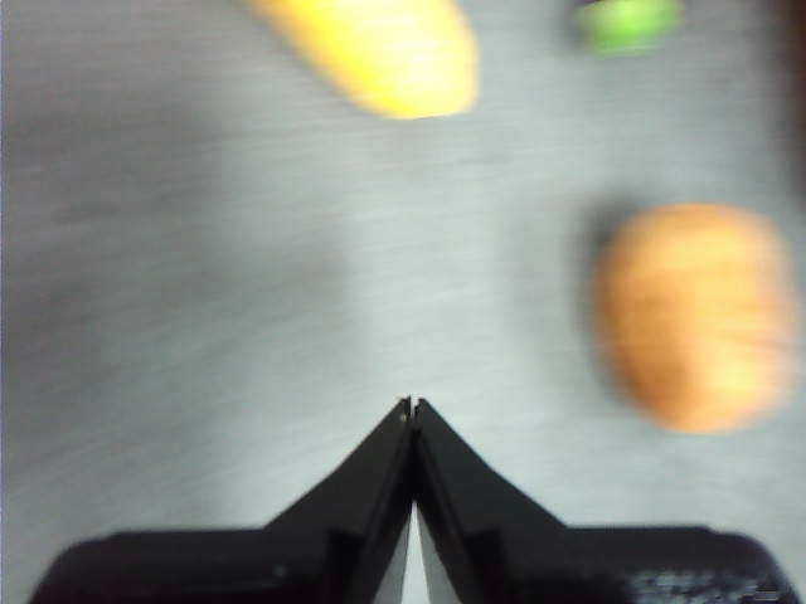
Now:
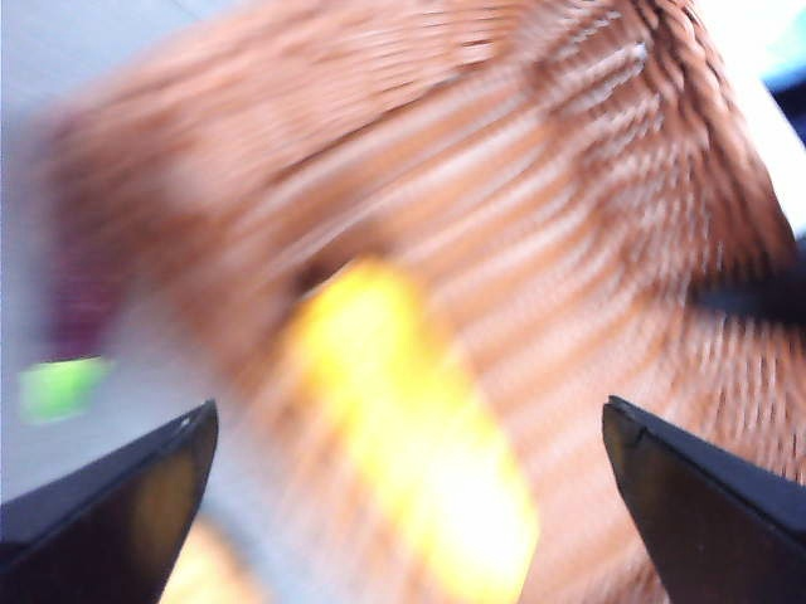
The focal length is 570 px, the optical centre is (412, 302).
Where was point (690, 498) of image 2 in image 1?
on the gripper
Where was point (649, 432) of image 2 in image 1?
on the gripper
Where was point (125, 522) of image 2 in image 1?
on the gripper
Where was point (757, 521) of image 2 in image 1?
on the gripper
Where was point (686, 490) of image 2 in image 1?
on the gripper
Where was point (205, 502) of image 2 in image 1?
on the gripper
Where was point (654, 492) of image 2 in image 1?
on the gripper
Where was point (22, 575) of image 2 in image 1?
on the gripper
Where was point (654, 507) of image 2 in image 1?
on the gripper
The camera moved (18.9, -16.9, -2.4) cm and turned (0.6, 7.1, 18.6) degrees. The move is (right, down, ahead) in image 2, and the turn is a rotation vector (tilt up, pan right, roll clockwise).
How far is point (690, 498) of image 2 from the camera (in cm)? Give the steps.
Same point in image 1: it moves with the camera, so can't triangulate
Estimated depth: about 8.5 cm
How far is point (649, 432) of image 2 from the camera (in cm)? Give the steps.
Same point in image 1: it moves with the camera, so can't triangulate
Estimated depth: about 10.5 cm
